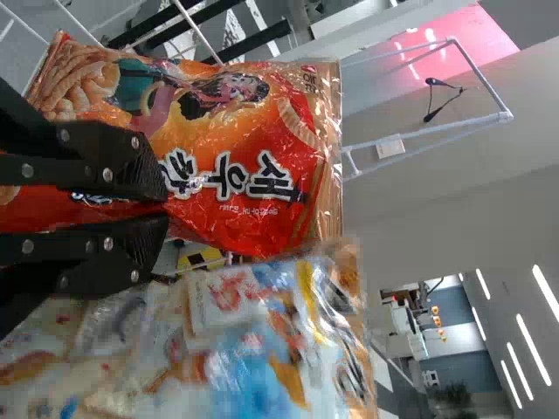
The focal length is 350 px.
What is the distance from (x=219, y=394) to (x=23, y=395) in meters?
0.063

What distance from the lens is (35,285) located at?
0.104 meters

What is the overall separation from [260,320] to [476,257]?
178.2 centimetres

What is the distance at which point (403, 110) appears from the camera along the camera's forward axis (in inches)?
64.25

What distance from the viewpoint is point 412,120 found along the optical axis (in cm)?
156.1

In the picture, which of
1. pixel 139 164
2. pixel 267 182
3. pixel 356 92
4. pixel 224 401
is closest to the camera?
pixel 224 401

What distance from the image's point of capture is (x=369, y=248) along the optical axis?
1567 millimetres

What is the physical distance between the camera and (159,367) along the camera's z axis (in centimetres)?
11.8

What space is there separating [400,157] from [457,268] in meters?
0.684

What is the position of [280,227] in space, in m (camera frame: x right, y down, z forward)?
(-0.002, 0.012, 0.203)

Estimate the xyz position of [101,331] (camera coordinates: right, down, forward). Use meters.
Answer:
(-0.069, 0.047, 0.130)

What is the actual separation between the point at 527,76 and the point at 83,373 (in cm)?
179.7

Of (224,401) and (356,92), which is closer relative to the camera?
(224,401)

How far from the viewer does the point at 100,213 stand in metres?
0.179

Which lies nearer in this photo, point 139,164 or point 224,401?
point 224,401

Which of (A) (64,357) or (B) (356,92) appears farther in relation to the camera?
(B) (356,92)

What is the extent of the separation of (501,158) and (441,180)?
225 mm

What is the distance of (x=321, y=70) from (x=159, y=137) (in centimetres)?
13.8

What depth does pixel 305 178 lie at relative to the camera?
205mm

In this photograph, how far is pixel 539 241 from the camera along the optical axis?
1531mm

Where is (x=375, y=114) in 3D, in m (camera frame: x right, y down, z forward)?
(0.458, -0.464, 1.716)

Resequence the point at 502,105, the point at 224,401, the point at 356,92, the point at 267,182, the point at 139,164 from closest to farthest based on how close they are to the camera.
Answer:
the point at 224,401 < the point at 139,164 < the point at 267,182 < the point at 502,105 < the point at 356,92

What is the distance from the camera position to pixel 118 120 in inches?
7.84
